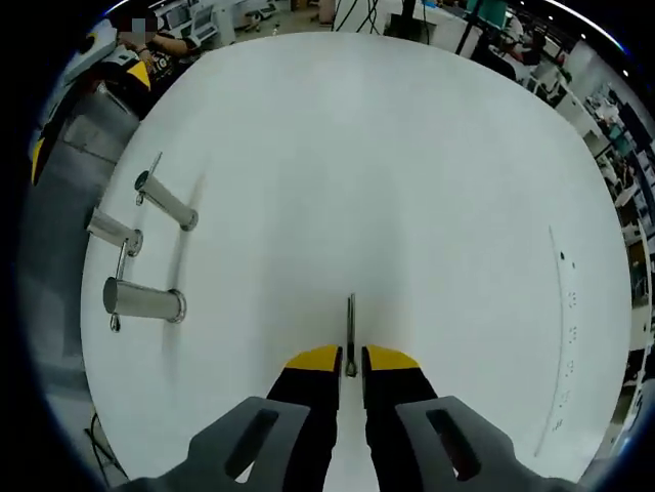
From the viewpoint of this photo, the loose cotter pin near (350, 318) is 13 cm away.
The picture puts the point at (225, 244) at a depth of 14 cm.
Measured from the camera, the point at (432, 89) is 21 cm away.
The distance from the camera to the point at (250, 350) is 12 cm.
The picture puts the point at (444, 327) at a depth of 13 cm.
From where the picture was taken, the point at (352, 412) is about 11 cm away.
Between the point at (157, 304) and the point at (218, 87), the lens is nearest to the point at (157, 304).
